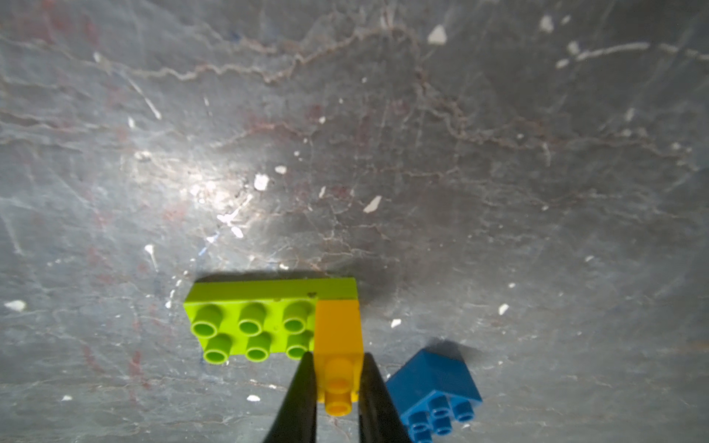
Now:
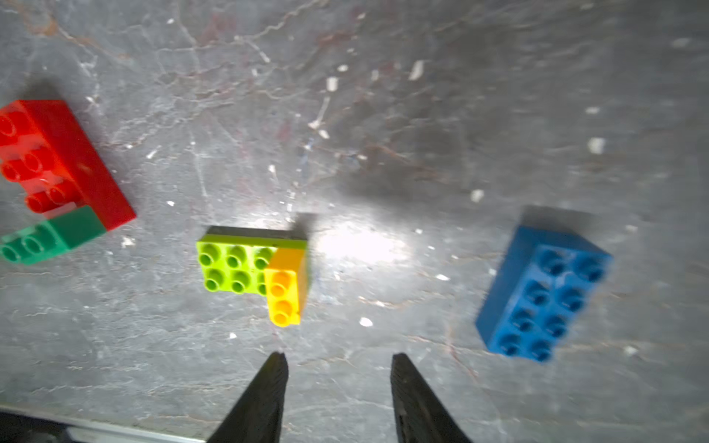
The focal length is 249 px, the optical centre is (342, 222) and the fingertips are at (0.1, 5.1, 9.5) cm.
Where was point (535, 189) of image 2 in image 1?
[445, 327]
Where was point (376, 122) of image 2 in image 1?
[310, 239]
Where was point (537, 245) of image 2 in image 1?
[433, 390]
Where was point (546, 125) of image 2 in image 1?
[473, 286]
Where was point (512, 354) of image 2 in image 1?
out of view
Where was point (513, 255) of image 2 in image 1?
[409, 369]
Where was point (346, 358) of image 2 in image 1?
[224, 422]
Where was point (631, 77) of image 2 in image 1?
[547, 271]
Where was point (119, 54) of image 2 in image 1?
out of view
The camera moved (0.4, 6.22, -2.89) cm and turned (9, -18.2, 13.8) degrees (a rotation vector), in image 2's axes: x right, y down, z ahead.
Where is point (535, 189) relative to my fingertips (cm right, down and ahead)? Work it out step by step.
Match in image 1: (445, 327)
Lens distortion: small
With the camera's turn undone = (445, 327) rotated by (-9, 18.2, -13.8) degrees = (610, 361)
Disparity in y = 361 - 189 = 172 px
Pixels from centre = 361 - 222 = 139 px
Depth = (focal length * move down - pixels from centre * move ahead) / disparity = (249 * 6.22 - 139 * (-2.89)) / 172 = (1548.78 - (-401.71)) / 172 = 1950.49 / 172 = 11.3 cm
Right of the camera = (x - centre x) * depth / focal length = (535 - 342) * 11.3 / 249 = 8.8 cm
Down from the camera = (y - centre y) * depth / focal length = (189 - 222) * 11.3 / 249 = -1.5 cm
Offset = (right, down, depth) - fingertips = (8.8, -1.5, 11.3) - (0.1, 5.1, 9.5) = (8.7, -6.6, 1.8) cm
Between the fingers? no
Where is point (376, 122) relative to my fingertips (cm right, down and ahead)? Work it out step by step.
Match in image 1: (310, 239)
Lens distortion: small
With the camera's turn undone = (310, 239) rotated by (-9, 18.2, -13.8) degrees = (400, 277)
Disparity in y = 277 - 122 = 155 px
Pixels from centre = 277 - 222 = 55 px
Depth = (focal length * move down - pixels from centre * move ahead) / disparity = (249 * 6.22 - 55 * (-2.89)) / 155 = (1548.78 - (-158.95)) / 155 = 1707.73 / 155 = 11.0 cm
Right of the camera ~ 1.5 cm
Down from the camera ~ -4.1 cm
Offset = (right, down, depth) - fingertips = (1.5, -4.1, 11.0) - (0.1, 5.1, 9.5) = (1.4, -9.2, 1.5) cm
Between the fingers? no
